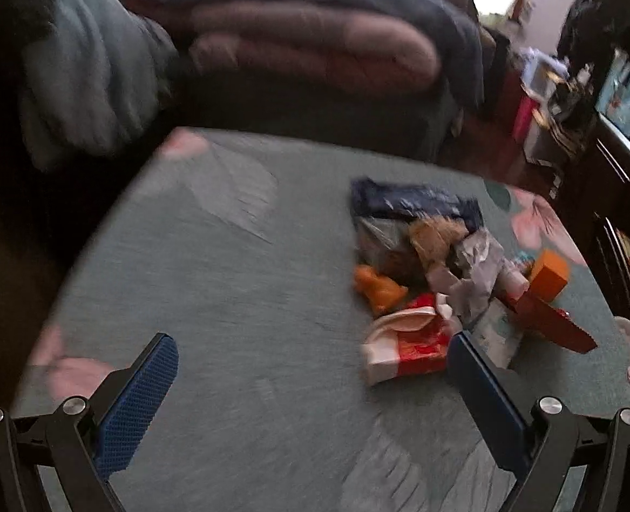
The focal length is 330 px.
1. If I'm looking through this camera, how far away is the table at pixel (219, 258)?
about 26.7 cm
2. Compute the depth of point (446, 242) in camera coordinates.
about 25.0 cm
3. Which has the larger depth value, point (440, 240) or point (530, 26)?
point (530, 26)
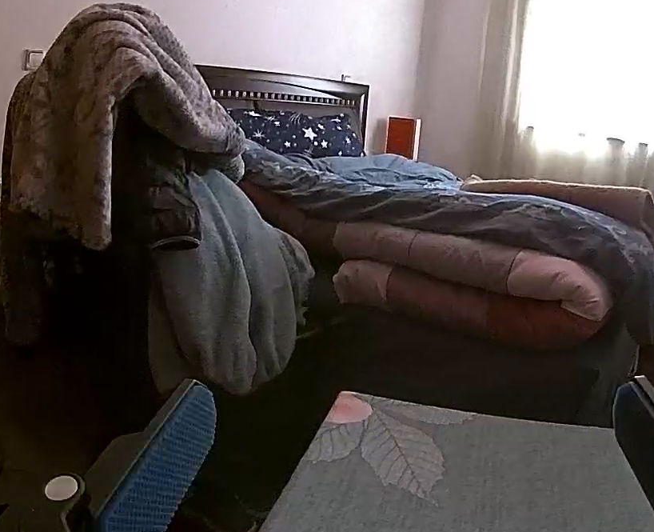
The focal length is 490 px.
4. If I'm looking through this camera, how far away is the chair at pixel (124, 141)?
about 67.4 cm
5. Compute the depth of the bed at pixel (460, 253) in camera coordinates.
about 87.8 cm
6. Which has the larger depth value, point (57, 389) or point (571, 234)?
point (57, 389)
